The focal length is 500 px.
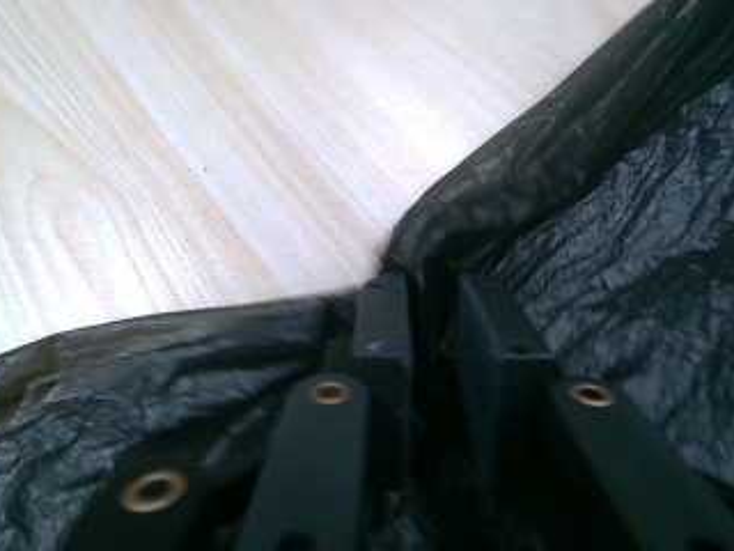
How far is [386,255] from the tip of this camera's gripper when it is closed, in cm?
1.6

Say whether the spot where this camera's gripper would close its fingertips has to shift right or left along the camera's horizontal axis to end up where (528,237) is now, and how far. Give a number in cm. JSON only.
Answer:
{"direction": "right", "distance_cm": 2.8}

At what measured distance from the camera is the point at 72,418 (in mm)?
92

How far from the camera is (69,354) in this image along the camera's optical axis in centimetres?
10.0

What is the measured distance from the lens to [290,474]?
55 mm

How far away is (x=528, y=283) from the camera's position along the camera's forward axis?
4.53 inches

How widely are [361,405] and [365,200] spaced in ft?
0.280

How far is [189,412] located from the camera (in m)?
0.094

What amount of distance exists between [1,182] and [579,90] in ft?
0.571

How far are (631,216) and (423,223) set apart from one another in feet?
0.179

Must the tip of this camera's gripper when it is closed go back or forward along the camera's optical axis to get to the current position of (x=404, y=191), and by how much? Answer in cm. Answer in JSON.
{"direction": "forward", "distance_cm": 3.1}

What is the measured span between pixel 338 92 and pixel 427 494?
0.121 m

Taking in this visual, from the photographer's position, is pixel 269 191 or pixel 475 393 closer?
pixel 475 393

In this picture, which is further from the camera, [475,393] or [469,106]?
[469,106]

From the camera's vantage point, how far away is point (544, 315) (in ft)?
0.358

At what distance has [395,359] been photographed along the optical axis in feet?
0.243

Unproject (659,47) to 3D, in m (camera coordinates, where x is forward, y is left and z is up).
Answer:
(0.160, -0.096, 0.075)

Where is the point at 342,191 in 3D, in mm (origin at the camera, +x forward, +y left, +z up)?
(143, 7, 24)

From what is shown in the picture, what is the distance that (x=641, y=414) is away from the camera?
63 mm

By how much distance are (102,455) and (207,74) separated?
0.399 feet

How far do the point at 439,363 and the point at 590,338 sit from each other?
34mm

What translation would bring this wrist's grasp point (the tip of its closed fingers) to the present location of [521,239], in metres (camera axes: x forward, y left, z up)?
(0.010, -0.026, 0.015)

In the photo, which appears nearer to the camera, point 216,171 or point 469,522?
point 469,522

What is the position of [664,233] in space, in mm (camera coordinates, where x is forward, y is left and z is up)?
(123, -75, 11)

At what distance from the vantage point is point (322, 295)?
0.122 metres
